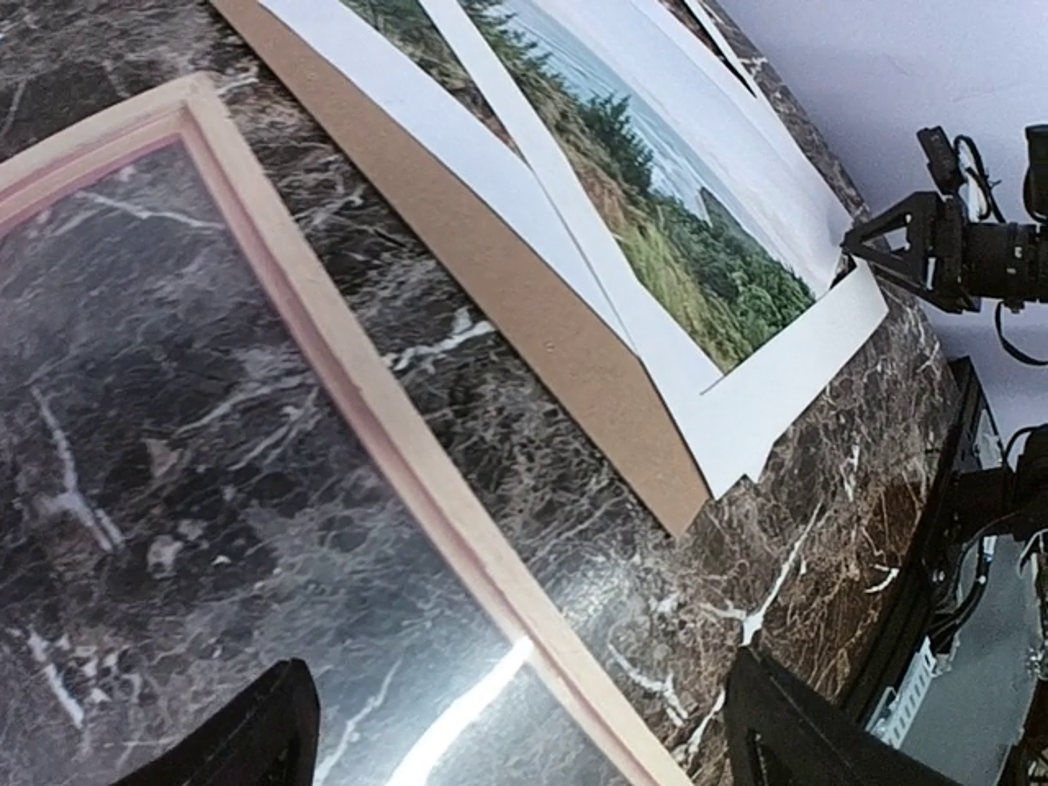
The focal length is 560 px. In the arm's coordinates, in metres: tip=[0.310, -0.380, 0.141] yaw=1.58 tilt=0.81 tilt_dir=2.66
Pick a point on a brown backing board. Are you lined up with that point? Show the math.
Brown backing board: at (573, 351)
Going straight down, the gripper lands at: (378, 616)
Offset right in the image ≈ 0.087 m
Offset up in the image ≈ 0.117 m
Image right, in the arm's axes = (cos(yaw), sin(yaw)) = (cos(1.58), sin(1.58)) = (-0.009, 1.000)
Image up, in the arm's axes = (-sin(yaw), cos(yaw)) = (-1.000, -0.009)
Move = offset right * image right + offset up * image up = 0.087 * (-0.009, 1.000) + 0.117 * (-1.000, -0.009) = (-0.118, 0.086) m
New position = tip + move = (0.310, -0.380) + (-0.118, 0.086) = (0.192, -0.294) m
Length of the move = sqrt((-0.118)^2 + 0.086^2) = 0.146 m
Lined up (within 0.02 m)? 0.146 >= 0.02, so no
